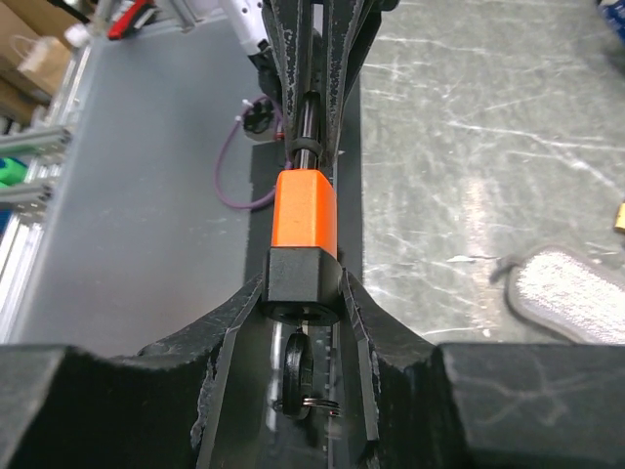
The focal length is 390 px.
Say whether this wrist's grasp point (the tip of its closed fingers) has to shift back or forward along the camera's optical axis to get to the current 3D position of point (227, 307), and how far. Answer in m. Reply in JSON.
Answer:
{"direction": "back", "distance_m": 0.045}

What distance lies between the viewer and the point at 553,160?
1.530ft

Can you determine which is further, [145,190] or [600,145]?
[145,190]

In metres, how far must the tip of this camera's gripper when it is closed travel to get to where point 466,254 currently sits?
0.35

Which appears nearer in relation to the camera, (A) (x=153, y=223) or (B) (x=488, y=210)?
(B) (x=488, y=210)

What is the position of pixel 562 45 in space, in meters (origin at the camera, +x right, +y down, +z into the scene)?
(0.336, -0.259, 0.525)

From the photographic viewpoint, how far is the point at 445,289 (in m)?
0.44

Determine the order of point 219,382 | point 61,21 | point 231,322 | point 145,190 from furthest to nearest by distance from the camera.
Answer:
point 61,21
point 145,190
point 231,322
point 219,382

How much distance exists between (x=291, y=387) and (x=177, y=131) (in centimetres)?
61.7

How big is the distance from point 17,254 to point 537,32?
0.88 metres

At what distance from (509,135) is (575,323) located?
245 millimetres

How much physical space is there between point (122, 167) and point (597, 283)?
2.266ft

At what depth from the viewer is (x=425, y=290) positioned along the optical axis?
0.45 m

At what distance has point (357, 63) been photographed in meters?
0.16

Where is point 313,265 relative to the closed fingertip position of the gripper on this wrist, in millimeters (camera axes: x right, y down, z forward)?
(4, -9, -36)

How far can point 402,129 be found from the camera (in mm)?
539

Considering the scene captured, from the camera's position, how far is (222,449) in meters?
0.07

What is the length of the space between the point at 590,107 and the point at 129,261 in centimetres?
66.2

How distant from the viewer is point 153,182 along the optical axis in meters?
0.62

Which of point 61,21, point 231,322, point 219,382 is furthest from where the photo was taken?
point 61,21

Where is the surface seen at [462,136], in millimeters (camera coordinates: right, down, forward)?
(191, -128, 511)

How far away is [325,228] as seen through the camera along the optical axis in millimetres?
119

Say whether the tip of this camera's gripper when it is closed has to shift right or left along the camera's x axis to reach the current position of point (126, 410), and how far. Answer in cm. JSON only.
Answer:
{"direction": "left", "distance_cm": 1.6}

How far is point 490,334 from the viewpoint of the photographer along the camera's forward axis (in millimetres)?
411

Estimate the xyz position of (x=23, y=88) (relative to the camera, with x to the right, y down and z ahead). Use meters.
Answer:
(-1.538, -0.749, 1.977)

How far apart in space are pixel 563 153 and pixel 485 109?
0.11 metres

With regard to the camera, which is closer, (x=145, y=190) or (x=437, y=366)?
(x=437, y=366)
